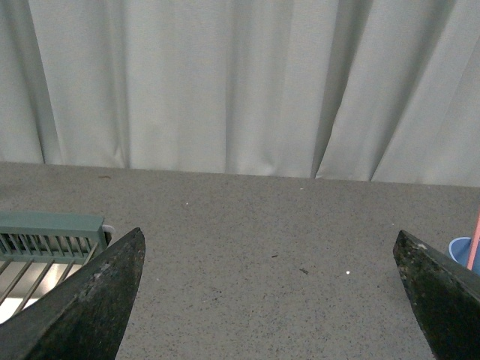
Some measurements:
the chopstick sideways distance from gripper = right: 259 mm
fingertips to the chopstick along approach axis = 181 mm
the chopstick up/down offset (gripper frame) = down: 162 mm
